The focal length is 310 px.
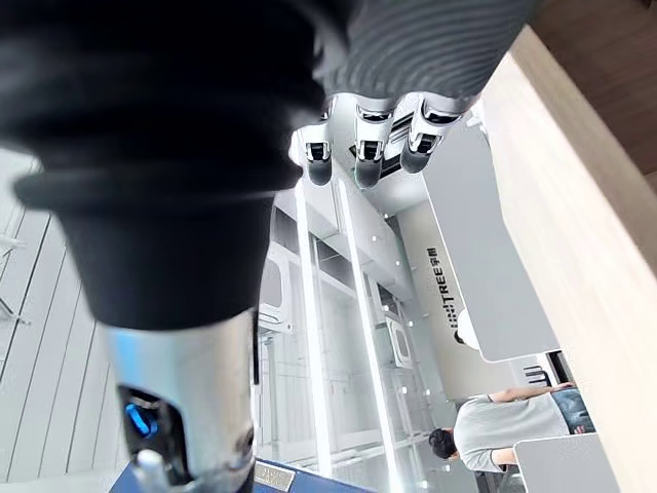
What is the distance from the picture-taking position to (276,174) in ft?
0.210

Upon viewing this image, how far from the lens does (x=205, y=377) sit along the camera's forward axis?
88 millimetres

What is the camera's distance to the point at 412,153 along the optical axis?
0.170 m

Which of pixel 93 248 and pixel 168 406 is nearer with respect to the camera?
pixel 93 248

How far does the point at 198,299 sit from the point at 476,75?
97mm

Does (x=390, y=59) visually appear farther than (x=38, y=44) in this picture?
Yes

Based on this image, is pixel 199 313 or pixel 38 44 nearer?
pixel 38 44

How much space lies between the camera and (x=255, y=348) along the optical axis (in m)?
0.103

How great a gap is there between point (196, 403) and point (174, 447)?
1.6 cm

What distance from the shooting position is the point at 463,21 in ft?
0.236

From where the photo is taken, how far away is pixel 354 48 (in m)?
0.074

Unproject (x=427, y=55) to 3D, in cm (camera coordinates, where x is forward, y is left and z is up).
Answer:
(7.8, -2.8, 5.2)

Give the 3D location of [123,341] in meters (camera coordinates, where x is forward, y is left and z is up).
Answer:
(0.084, 0.053, -0.022)

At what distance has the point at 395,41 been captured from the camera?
0.075 metres

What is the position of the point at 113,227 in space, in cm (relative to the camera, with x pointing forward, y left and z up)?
(6.3, 4.2, 0.7)

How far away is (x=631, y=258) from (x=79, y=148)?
8.42 inches

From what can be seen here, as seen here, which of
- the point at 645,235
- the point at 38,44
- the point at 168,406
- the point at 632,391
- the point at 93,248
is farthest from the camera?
the point at 632,391

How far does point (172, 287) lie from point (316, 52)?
0.205 feet

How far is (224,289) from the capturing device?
83mm

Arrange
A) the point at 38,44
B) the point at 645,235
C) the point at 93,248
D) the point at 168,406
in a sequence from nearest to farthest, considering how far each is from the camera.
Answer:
the point at 38,44
the point at 93,248
the point at 168,406
the point at 645,235

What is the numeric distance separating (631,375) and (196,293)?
26.7 cm

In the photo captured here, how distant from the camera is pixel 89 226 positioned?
6.1 cm

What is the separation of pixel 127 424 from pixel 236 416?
0.103ft
